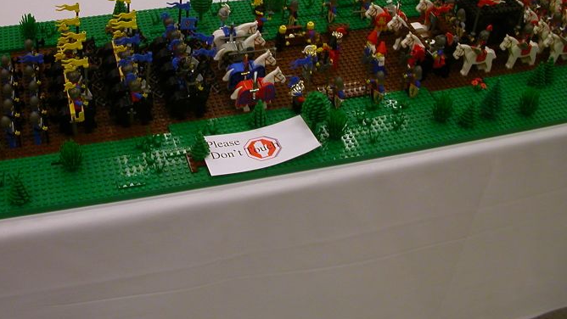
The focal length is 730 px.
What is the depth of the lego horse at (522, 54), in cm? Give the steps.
Edges: (500, 48), (539, 48)
Real size: about 5.9 cm
Size in the image = 539 - 500 = 39 px
Depth = focal length * real size / size in the image = 730 * 5.9 / 39 = 110.4 cm
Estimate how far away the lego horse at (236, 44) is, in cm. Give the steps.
Edges: (213, 58), (265, 40)
Real size: about 7.8 cm
Size in the image = sqrt((265 - 213)^2 + (58 - 40)^2) = 55 px
Depth = focal length * real size / size in the image = 730 * 7.8 / 55 = 103.5 cm
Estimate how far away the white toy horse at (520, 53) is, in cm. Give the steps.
Edges: (500, 48), (539, 48)
Real size: about 5.9 cm
Size in the image = 539 - 500 = 39 px
Depth = focal length * real size / size in the image = 730 * 5.9 / 39 = 110.4 cm
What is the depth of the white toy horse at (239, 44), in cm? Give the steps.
Edges: (213, 58), (265, 41)
Real size: about 7.8 cm
Size in the image = sqrt((265 - 213)^2 + (58 - 41)^2) = 55 px
Depth = focal length * real size / size in the image = 730 * 7.8 / 55 = 103.5 cm
